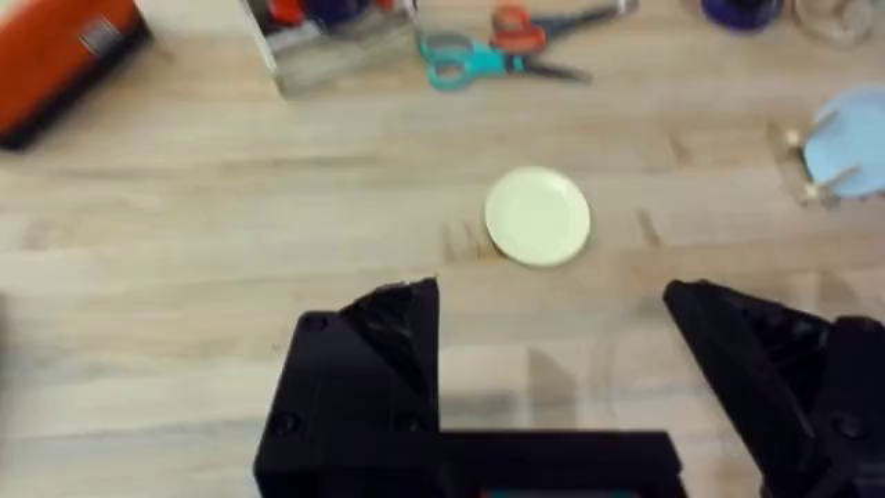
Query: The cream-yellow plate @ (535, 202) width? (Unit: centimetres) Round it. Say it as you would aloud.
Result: Eleven centimetres
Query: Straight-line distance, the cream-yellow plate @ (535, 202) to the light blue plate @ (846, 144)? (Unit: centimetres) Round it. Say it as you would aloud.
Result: Thirty-four centimetres
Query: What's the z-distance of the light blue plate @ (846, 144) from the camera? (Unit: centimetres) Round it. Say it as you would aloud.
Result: Fifty-four centimetres
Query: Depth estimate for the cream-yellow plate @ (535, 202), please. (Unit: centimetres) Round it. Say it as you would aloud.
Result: Fifty-six centimetres
